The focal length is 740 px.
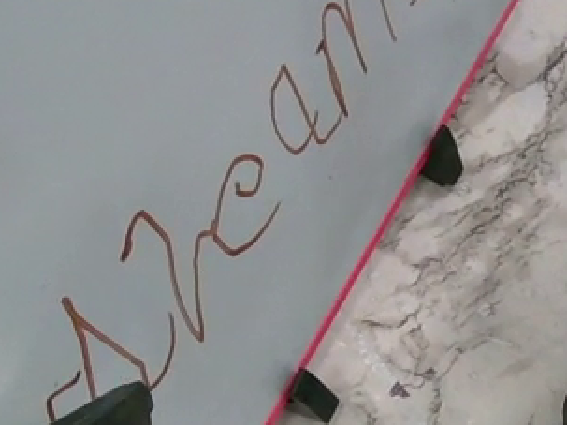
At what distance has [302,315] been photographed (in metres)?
0.307

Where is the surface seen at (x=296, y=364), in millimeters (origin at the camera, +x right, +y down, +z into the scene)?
(6, 65, 312)

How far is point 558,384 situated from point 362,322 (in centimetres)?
10.3

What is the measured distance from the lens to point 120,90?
0.679 feet

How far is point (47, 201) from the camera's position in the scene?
196 mm

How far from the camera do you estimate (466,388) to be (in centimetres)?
34.0

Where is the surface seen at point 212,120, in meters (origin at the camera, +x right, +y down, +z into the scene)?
(-0.021, -0.028, 0.237)

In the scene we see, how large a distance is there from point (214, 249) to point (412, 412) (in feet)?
0.465

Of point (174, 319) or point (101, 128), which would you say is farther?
point (174, 319)

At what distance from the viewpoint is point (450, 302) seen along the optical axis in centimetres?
35.8

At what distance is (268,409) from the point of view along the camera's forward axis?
302mm

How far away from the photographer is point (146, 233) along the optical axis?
22.6cm

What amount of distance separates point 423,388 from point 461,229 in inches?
3.44

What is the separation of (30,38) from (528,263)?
26.9 centimetres

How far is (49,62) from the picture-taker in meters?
0.188

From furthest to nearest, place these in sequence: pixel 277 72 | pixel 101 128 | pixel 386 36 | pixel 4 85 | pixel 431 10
pixel 431 10 → pixel 386 36 → pixel 277 72 → pixel 101 128 → pixel 4 85

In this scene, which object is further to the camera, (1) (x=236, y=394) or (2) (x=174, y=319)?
(1) (x=236, y=394)

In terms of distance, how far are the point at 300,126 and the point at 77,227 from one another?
99mm

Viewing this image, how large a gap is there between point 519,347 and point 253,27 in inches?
8.12

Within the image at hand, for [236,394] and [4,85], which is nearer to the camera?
[4,85]

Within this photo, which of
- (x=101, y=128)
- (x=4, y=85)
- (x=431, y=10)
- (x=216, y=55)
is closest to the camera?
(x=4, y=85)

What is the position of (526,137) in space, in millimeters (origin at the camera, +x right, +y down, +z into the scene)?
(135, -42, 401)

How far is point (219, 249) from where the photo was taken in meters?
0.255
